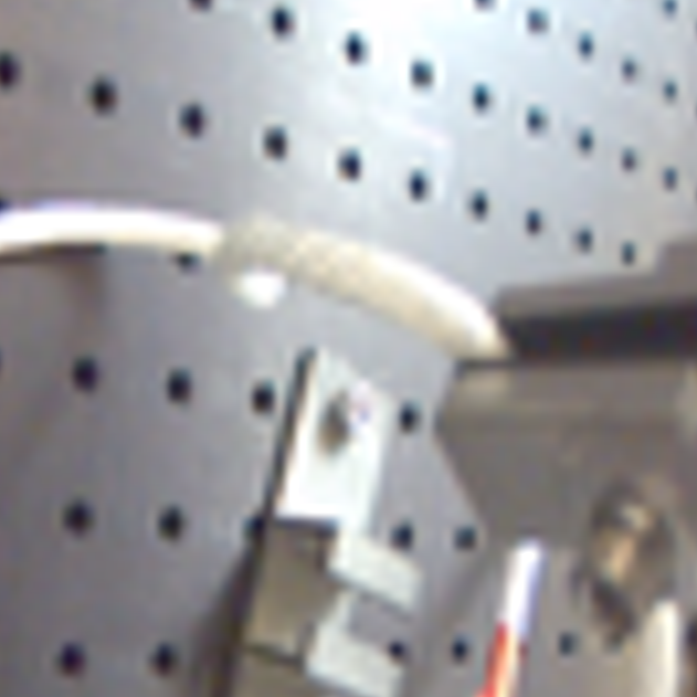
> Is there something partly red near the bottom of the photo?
Yes, there is.
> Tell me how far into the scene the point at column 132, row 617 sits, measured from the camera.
around 25.3cm
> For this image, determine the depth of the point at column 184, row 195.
around 26.4cm
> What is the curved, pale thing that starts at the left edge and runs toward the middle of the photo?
It looks like a white cable or tube.
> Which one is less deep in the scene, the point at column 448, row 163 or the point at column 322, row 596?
the point at column 322, row 596
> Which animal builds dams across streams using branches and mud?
The beaver.
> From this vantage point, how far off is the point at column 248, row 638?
around 26.6cm
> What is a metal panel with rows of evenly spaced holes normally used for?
It is normally used for mounting or hanging parts and tools.
